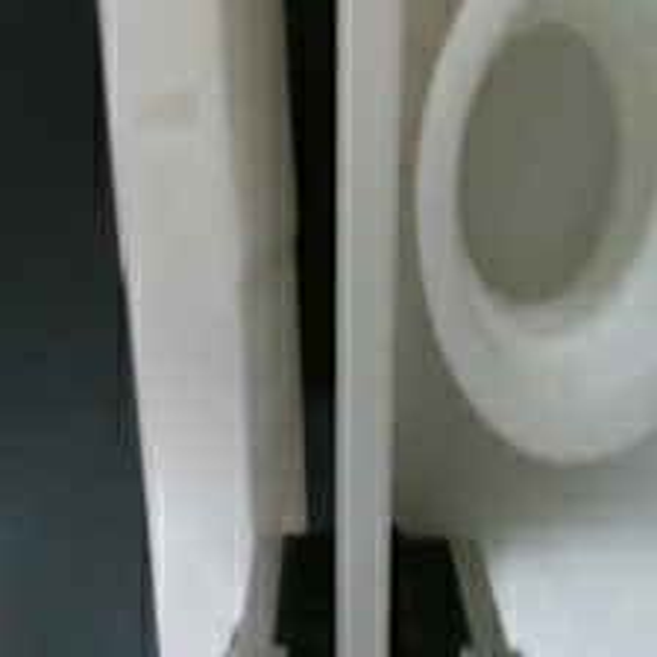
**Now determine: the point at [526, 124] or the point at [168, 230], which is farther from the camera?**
point at [526, 124]

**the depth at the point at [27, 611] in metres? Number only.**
0.14

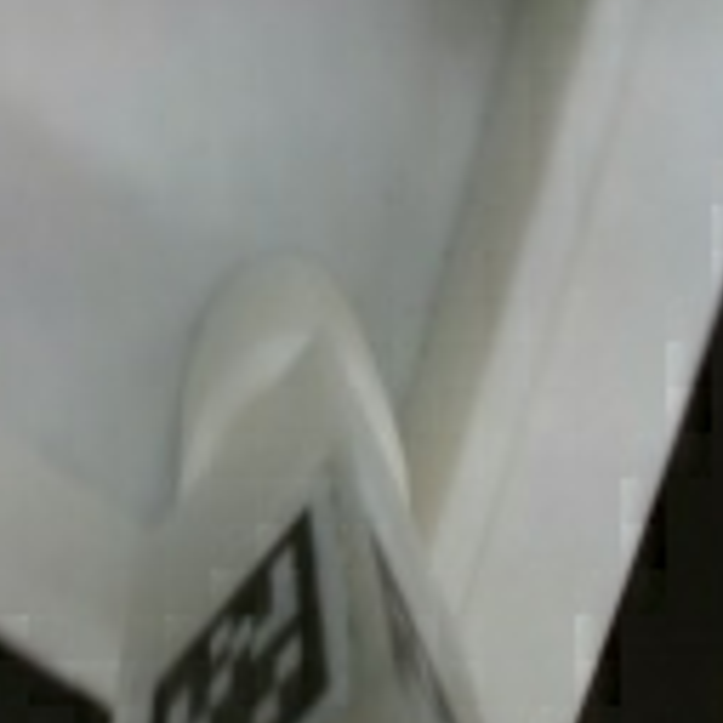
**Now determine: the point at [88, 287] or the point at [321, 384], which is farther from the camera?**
point at [88, 287]

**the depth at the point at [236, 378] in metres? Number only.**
0.13

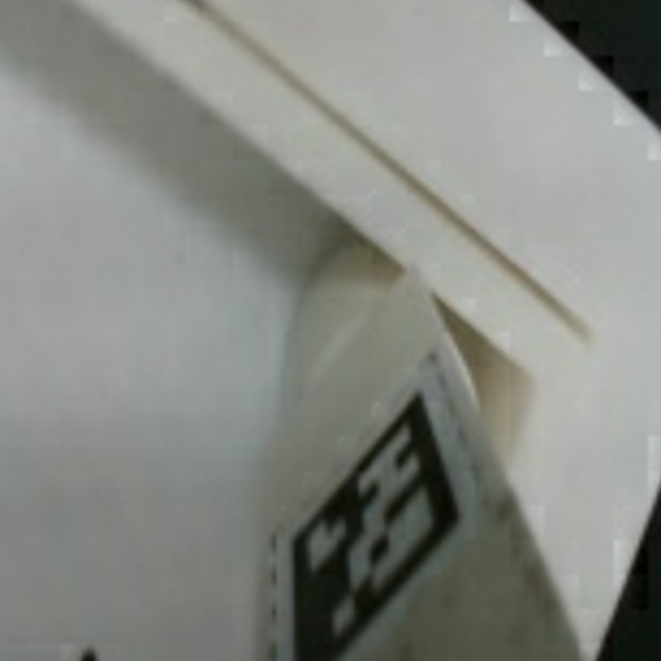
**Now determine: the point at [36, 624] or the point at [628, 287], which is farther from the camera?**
point at [36, 624]

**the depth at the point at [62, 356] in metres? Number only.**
0.13

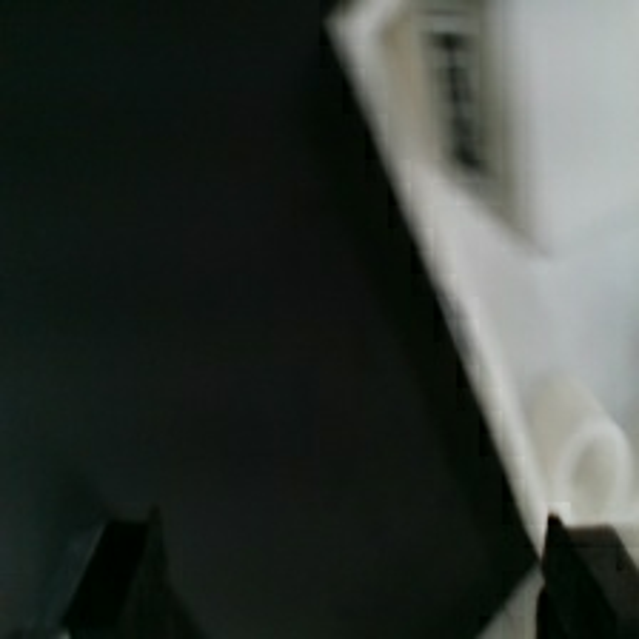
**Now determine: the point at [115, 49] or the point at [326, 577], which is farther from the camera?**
point at [326, 577]

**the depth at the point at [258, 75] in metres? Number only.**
0.17

